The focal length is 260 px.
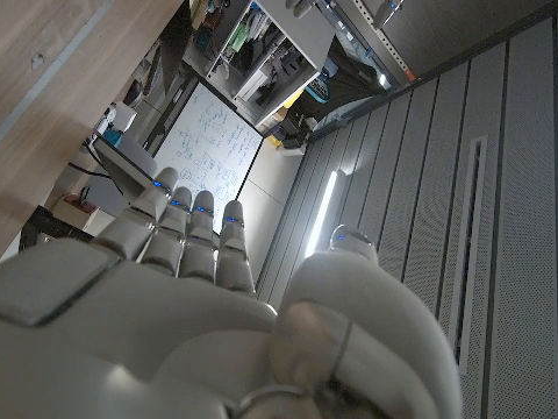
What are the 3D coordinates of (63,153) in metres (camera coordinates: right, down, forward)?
(-0.365, -0.088, 0.399)

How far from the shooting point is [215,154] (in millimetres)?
1925

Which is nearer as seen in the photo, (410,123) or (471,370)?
(471,370)

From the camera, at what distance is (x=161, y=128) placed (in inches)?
68.96

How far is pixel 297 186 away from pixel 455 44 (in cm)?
152.2

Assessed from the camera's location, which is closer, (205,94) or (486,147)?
(486,147)

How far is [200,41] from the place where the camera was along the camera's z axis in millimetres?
1888

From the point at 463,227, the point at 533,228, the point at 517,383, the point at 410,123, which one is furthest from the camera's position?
the point at 410,123

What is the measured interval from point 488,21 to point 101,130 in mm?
2173

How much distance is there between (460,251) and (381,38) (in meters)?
1.359

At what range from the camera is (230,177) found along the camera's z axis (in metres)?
1.986

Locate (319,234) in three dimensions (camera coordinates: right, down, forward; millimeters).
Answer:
(301, 183, 2063)

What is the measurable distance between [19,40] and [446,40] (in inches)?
88.87

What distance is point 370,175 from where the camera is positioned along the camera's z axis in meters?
2.018

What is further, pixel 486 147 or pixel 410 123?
pixel 410 123

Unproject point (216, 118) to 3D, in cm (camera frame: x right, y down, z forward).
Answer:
(-48.6, -64.6, 194.6)

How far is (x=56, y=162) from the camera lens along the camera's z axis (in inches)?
15.29

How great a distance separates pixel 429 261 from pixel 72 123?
1556 millimetres

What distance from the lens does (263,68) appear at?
1.851 meters

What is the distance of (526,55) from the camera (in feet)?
5.031

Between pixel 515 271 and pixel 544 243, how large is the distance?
5.37 inches

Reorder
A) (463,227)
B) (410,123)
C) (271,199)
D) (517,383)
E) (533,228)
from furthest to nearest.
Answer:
1. (271,199)
2. (410,123)
3. (463,227)
4. (533,228)
5. (517,383)

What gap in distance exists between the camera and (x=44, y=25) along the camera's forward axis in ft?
0.670
